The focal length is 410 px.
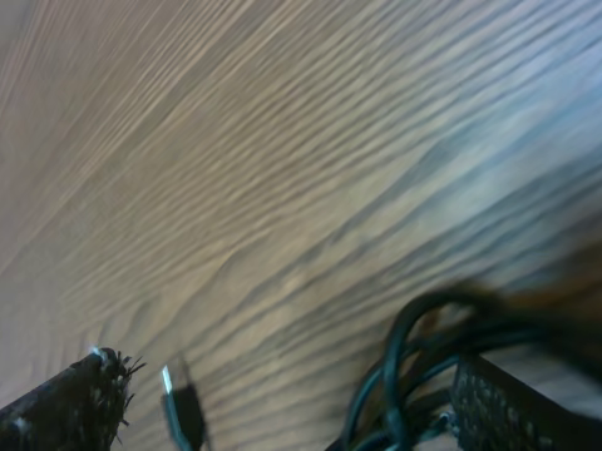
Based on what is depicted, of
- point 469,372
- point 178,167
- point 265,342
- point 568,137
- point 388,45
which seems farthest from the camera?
point 178,167

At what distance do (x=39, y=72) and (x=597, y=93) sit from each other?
0.348m

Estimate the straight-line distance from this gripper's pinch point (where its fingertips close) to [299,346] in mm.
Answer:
74

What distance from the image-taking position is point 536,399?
2.84 inches

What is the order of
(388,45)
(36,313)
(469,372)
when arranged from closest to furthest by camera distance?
1. (469,372)
2. (388,45)
3. (36,313)

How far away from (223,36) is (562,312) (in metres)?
0.172

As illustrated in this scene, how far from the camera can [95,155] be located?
0.258 m

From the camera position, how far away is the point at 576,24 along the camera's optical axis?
109 mm

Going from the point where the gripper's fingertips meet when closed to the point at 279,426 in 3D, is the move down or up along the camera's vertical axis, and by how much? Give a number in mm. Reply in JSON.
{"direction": "down", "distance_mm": 52}

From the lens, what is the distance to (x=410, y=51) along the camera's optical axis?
0.136m

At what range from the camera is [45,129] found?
300mm

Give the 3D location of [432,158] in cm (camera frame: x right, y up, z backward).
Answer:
(4.3, 2.2, -13.3)

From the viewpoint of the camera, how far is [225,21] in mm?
186

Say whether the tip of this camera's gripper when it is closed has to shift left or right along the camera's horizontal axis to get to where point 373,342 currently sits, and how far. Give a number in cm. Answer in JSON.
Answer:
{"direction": "right", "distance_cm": 2.8}

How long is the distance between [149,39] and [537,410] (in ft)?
0.776

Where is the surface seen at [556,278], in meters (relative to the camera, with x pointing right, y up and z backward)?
(0.071, -0.015, -0.114)

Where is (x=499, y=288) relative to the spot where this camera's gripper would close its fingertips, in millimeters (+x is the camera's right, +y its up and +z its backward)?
(61, 15, -27)

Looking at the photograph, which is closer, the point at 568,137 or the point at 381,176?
the point at 568,137

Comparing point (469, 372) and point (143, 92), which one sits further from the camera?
point (143, 92)

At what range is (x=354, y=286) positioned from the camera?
0.496 feet

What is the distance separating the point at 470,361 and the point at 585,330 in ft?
0.148

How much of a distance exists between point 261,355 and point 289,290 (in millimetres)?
34

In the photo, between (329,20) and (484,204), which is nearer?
(484,204)

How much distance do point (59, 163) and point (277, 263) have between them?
209 mm

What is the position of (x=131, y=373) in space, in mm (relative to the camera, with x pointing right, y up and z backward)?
(-102, -89, -241)

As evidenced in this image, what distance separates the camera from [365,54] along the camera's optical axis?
0.145 metres

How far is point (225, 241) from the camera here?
190 millimetres
